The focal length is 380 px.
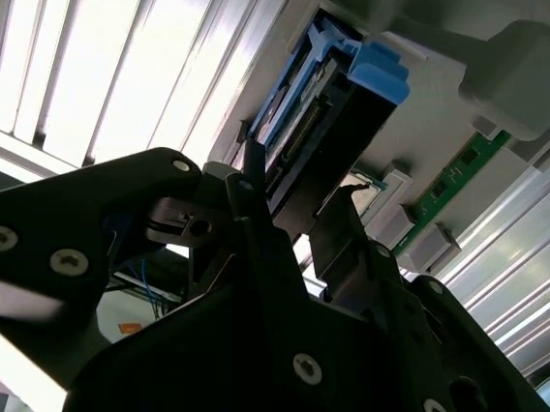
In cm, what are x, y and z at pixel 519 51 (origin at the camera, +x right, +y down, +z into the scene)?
(7.3, -4.6, 11.7)

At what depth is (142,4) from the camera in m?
0.24

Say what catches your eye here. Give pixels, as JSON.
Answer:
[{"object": "disk", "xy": [326, 106]}]

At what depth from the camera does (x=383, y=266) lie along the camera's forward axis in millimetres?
116

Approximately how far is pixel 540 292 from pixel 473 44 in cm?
30.7

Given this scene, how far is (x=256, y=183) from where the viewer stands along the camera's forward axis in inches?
4.70

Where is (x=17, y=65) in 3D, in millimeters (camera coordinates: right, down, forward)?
(-178, -98, 258)

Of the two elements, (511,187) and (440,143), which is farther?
(511,187)

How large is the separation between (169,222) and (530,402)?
9.7cm

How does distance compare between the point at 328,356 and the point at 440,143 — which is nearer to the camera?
the point at 328,356

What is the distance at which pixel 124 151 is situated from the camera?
290 millimetres

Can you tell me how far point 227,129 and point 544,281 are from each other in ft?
1.01

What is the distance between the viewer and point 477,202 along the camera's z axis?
0.980ft

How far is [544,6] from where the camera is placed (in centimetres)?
23.2

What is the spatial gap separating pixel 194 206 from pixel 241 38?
0.18m

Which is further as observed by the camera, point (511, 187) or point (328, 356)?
point (511, 187)

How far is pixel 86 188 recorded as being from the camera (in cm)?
8.3

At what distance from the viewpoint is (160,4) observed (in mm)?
238
